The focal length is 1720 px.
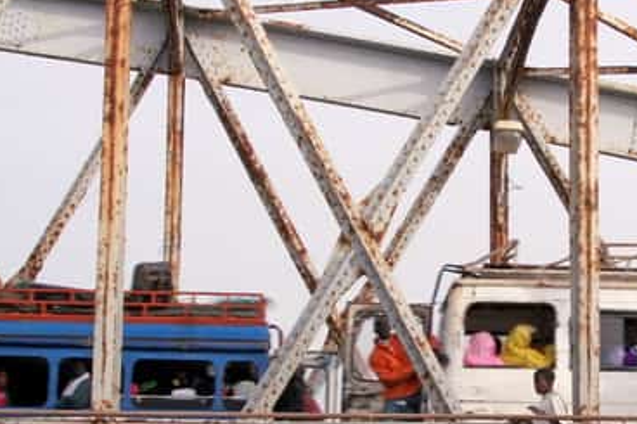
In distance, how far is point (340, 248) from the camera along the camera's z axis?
13879 mm

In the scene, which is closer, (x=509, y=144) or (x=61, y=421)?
(x=61, y=421)

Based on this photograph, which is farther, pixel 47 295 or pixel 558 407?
pixel 47 295

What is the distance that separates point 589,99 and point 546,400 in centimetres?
250

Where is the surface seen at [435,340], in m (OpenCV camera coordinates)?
(1.29, 1.42, 19.02)

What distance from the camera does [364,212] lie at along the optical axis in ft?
45.5

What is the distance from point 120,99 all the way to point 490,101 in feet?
25.8

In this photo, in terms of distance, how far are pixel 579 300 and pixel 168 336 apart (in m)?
6.91

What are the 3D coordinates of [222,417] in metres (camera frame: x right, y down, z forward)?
(-0.71, 1.52, 12.83)

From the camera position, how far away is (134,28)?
2156 cm

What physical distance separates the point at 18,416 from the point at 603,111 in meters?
12.0

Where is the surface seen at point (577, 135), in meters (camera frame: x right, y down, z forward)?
(2.14, -0.63, 14.15)

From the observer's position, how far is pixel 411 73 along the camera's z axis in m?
22.3

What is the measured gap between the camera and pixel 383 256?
13857 mm

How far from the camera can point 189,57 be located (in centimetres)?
2089

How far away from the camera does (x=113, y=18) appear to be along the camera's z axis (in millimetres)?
14020

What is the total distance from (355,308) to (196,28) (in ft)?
13.2

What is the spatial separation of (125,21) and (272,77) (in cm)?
124

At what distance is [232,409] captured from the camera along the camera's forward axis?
64.0ft

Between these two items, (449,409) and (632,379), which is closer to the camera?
(449,409)

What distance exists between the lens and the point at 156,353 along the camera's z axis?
1959 cm
